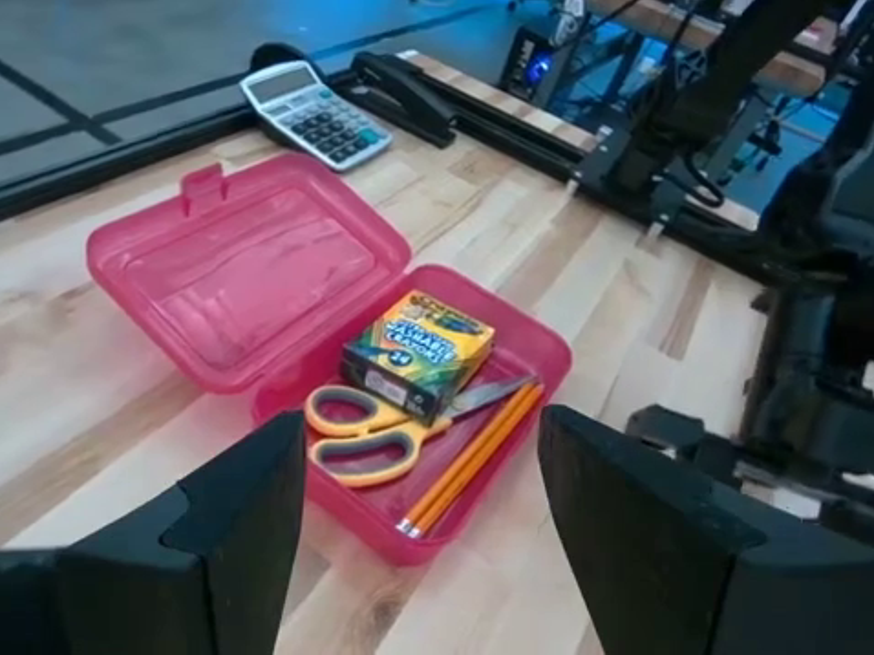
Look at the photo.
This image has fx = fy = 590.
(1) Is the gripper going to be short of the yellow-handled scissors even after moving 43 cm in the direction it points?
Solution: No.
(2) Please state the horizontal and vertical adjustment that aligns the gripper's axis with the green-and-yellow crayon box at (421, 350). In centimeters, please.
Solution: Right by 2.5 cm and down by 9.2 cm.
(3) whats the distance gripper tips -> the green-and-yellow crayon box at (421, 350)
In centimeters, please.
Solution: Around 29.0 cm.
